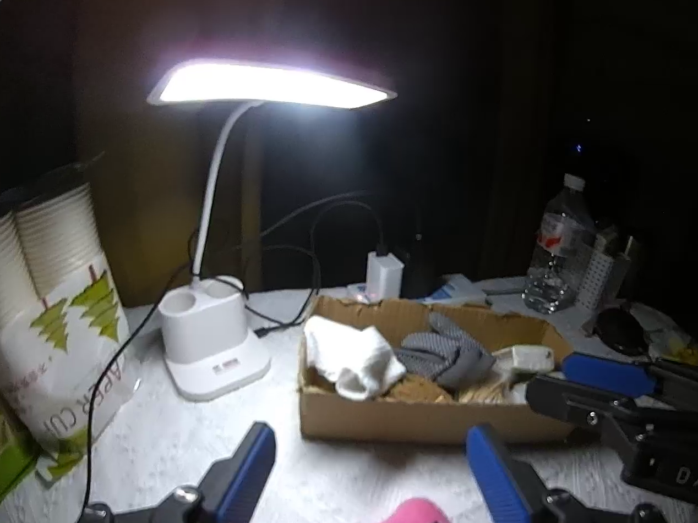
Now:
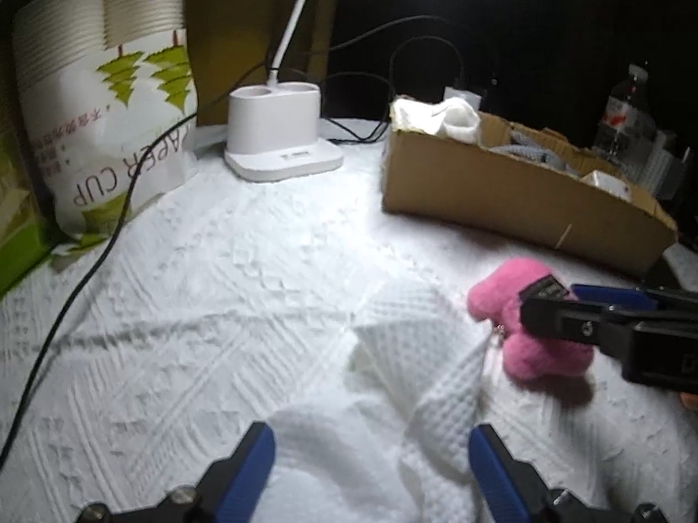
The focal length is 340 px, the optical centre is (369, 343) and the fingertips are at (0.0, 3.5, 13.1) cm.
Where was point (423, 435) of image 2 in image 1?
out of view
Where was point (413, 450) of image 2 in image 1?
out of view
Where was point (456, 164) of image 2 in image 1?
[358, 409]
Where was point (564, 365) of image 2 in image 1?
out of view
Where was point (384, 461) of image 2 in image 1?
out of view
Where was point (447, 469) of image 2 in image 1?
out of view
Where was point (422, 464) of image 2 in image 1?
out of view
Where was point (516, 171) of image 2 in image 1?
[414, 410]
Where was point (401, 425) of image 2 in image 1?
out of view
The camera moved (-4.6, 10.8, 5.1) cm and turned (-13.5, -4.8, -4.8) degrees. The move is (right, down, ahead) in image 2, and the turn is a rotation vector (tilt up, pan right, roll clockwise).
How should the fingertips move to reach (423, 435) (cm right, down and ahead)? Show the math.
In image 1: out of view, so can't triangulate
Depth ≈ 11.7 cm
Right of the camera = (x - centre x) · depth / focal length = (423 - 369) · 11.7 / 340 = 1.9 cm
Down from the camera = (y - centre y) · depth / focal length = (435 - 343) · 11.7 / 340 = 3.2 cm
Offset = (right, down, depth) - fingertips = (1.9, 3.2, 11.7) - (0.0, 3.5, 13.1) = (1.9, -0.3, -1.4) cm
Between the fingers? yes
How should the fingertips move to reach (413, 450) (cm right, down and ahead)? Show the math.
In image 1: out of view, so can't triangulate
Depth ≈ 11.8 cm
Right of the camera ≈ 1.6 cm
Down from the camera ≈ 3.9 cm
Offset = (right, down, depth) - fingertips = (1.6, 3.9, 11.8) - (0.0, 3.5, 13.1) = (1.6, 0.4, -1.3) cm
Between the fingers? yes
